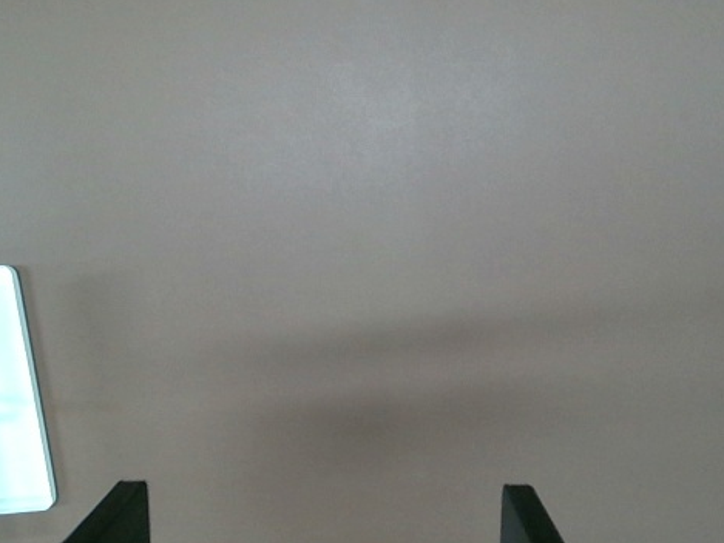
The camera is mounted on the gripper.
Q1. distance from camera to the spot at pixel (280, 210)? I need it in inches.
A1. Maybe 21.2 inches.

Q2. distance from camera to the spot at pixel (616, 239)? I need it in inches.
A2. Maybe 20.7 inches.

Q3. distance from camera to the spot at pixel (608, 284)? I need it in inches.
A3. Maybe 20.9 inches.

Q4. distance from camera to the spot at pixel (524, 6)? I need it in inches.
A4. Maybe 20.0 inches.

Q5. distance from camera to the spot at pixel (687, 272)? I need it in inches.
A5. Maybe 20.7 inches.

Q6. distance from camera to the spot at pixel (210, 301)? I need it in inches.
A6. Maybe 21.7 inches.

